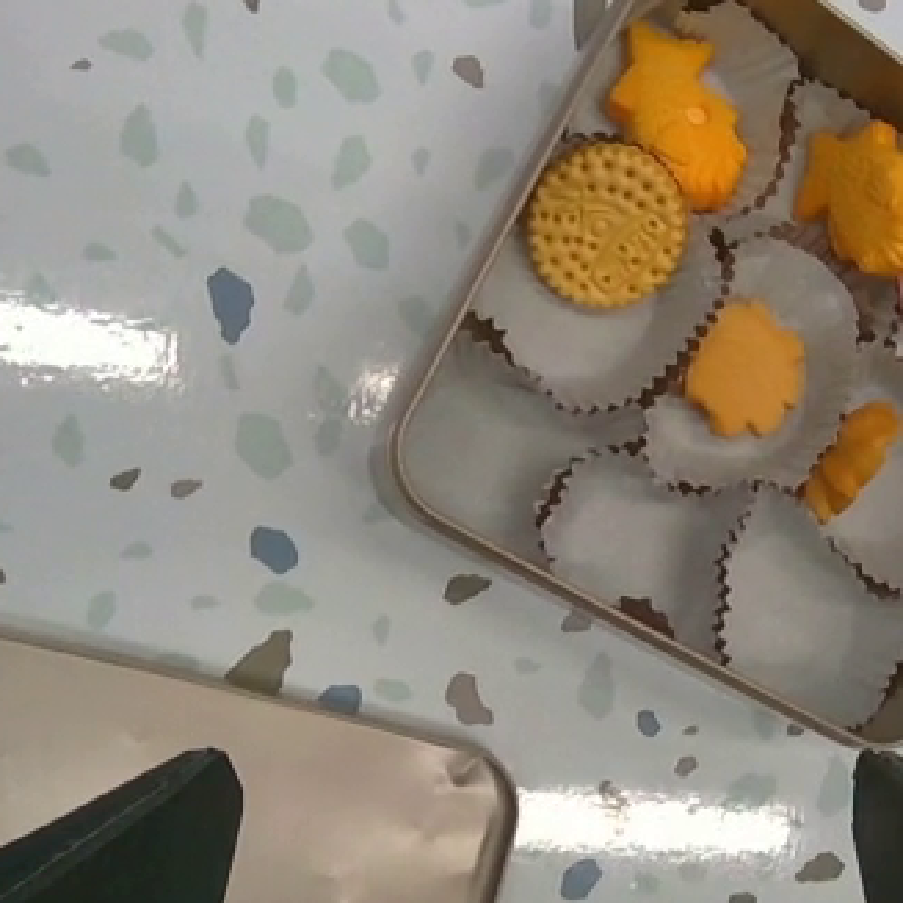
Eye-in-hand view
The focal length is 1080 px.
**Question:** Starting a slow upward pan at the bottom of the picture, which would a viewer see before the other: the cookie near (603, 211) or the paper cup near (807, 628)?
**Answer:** the paper cup

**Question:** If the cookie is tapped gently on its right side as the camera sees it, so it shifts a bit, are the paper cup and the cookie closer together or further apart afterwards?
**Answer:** further apart

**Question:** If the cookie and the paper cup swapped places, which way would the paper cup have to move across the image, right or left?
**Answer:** left

